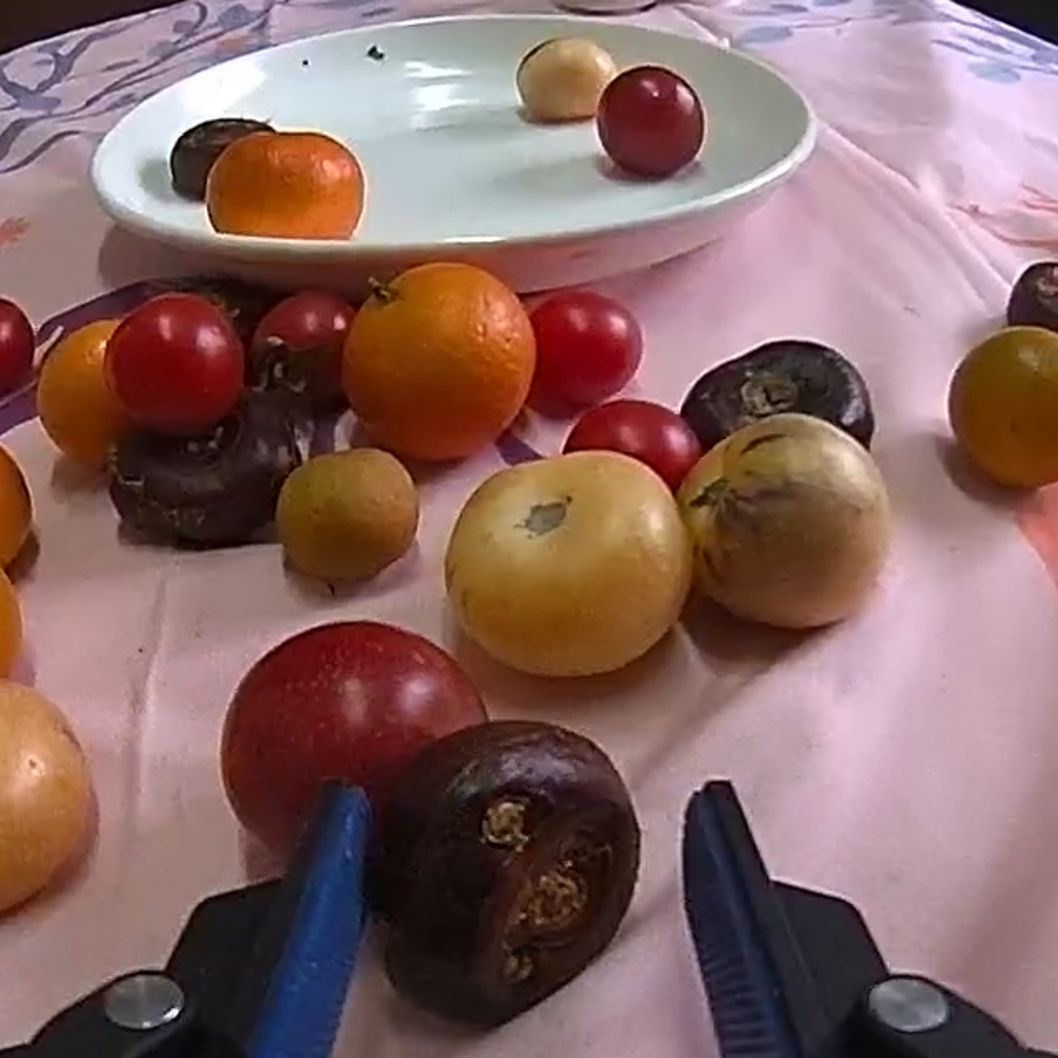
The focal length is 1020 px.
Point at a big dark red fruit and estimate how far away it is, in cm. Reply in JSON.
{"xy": [353, 730], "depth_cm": 13.2}
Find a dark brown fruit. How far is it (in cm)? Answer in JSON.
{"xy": [510, 873], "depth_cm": 11.9}
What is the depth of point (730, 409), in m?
0.219
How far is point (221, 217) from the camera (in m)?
0.275
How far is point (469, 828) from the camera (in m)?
0.119
